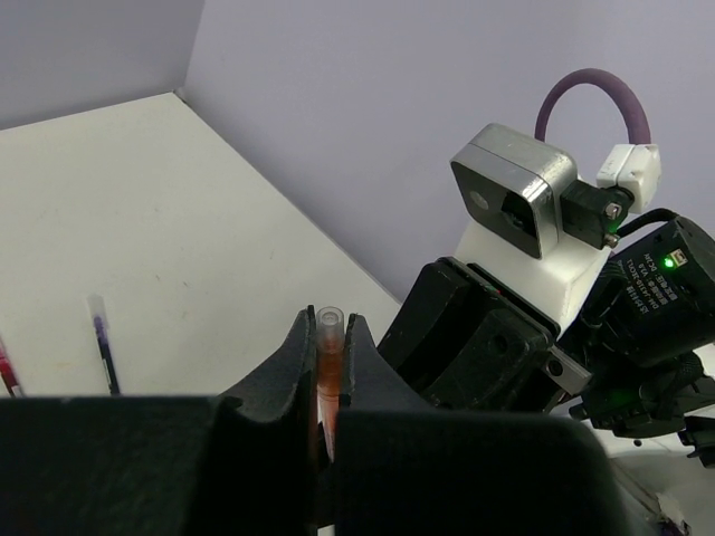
The camera is separated from the spot at x=32, y=173 by 57.2 cm.
Looking through the camera, the spot at x=412, y=174 is about 69.4 cm away.
Relative to the camera, the spot at x=493, y=56 is deeper than the spot at x=625, y=203 by 41.6 cm.
Looking through the camera, the spot at x=577, y=191 is about 14.7 cm away.
The spot at x=600, y=394 appears at a camera distance of 26.5 cm.
